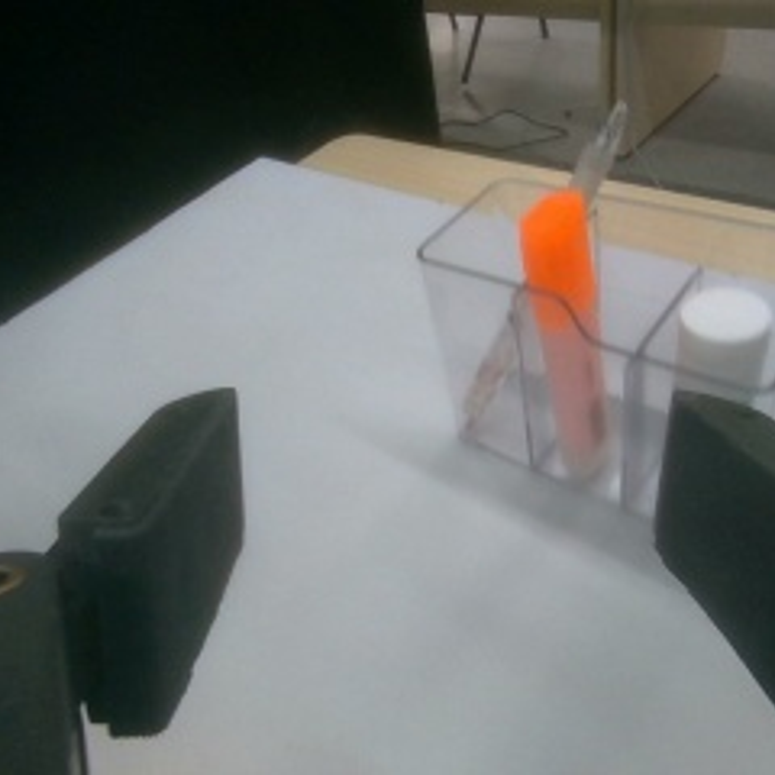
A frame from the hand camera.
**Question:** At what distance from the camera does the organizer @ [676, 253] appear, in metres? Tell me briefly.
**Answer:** The estimated depth of the organizer @ [676, 253] from the camera is 0.257 metres.

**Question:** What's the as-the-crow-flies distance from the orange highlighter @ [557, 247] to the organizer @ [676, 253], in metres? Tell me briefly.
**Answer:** The distance from the orange highlighter @ [557, 247] to the organizer @ [676, 253] is 0.065 metres.

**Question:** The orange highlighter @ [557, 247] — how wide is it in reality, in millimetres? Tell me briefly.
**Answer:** Width-wise, the orange highlighter @ [557, 247] comes in at 19 millimetres.

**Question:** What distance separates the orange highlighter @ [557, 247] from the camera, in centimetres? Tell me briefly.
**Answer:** From where the picture was taken, the orange highlighter @ [557, 247] is about 22.0 centimetres away.

